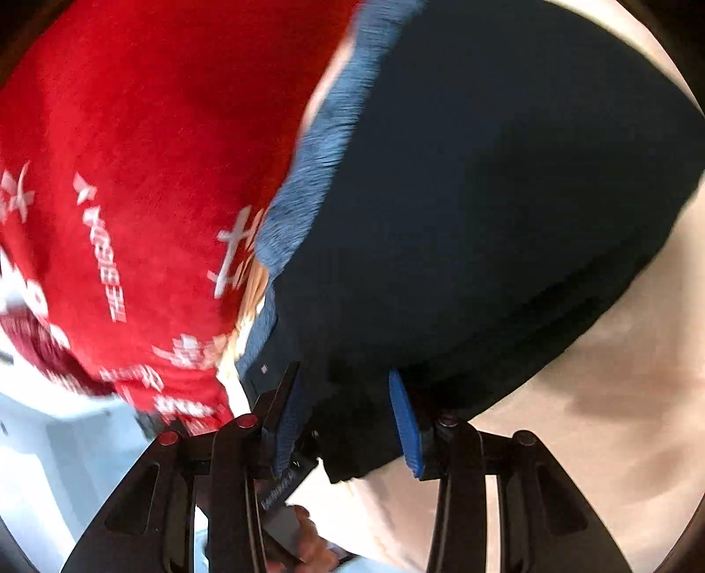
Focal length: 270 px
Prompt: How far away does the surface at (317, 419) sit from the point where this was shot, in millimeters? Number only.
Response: 189

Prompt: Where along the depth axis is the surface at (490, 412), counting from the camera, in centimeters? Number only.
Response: 11.1

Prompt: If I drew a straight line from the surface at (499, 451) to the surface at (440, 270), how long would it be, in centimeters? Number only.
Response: 6.8

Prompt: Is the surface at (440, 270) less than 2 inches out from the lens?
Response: No

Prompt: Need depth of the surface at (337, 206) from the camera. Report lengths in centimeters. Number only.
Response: 13.1

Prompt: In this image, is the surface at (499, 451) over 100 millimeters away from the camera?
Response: No

